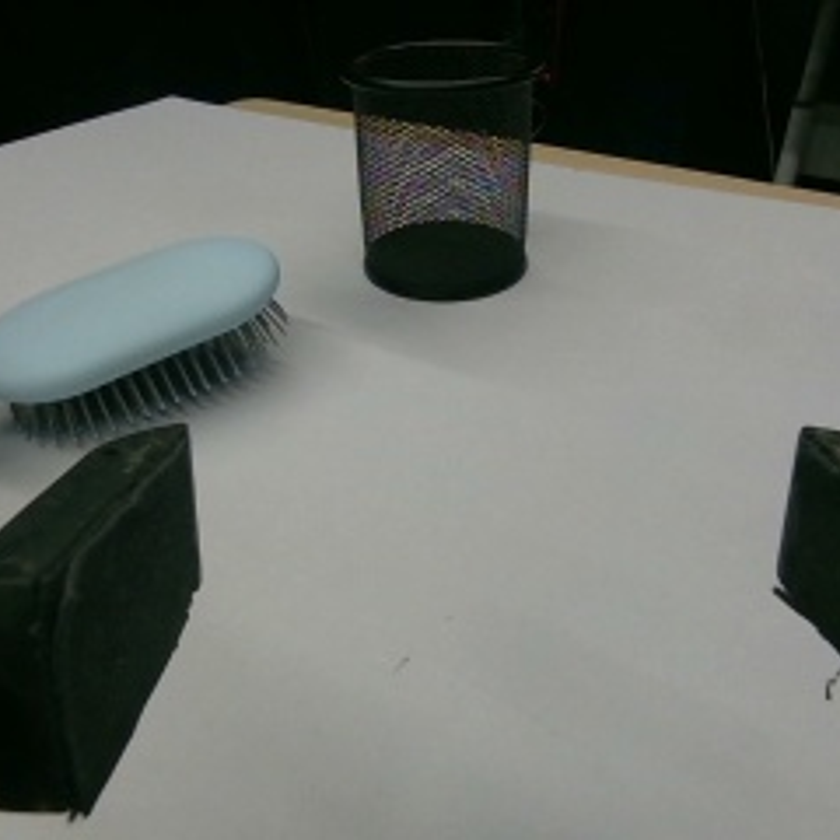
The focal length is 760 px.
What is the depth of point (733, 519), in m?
0.240
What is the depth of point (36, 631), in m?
0.062
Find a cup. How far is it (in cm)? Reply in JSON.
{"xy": [442, 92], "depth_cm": 30.0}
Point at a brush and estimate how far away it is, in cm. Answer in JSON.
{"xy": [148, 334], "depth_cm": 27.1}
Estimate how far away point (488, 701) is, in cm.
19.1
